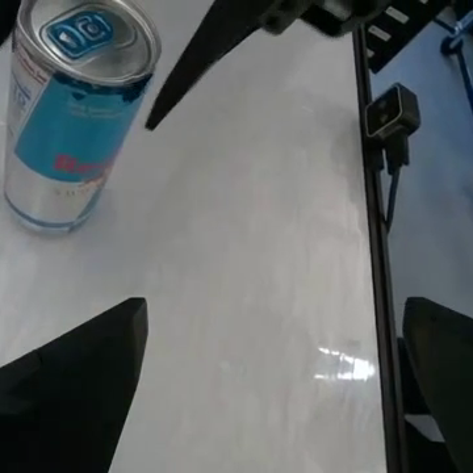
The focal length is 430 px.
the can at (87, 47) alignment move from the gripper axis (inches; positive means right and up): [-2.5, 2.7]
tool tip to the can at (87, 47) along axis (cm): 6.9
